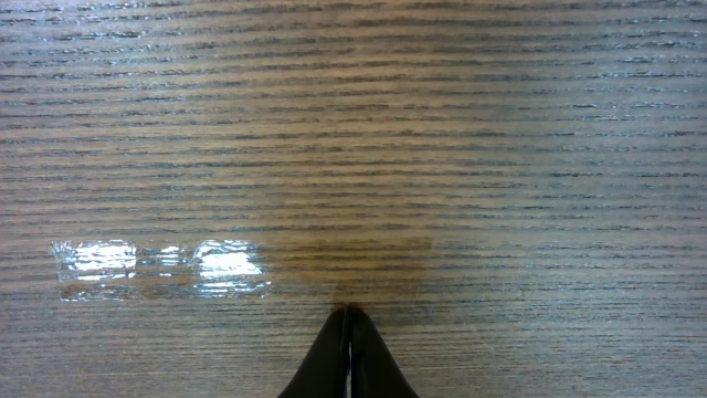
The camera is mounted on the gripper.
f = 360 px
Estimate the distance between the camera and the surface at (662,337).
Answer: 0.102 m
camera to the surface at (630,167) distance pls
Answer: 0.080 m
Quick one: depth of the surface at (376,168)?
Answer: 0.079 m
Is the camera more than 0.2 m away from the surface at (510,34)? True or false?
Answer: false
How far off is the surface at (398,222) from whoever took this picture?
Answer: 0.084 m
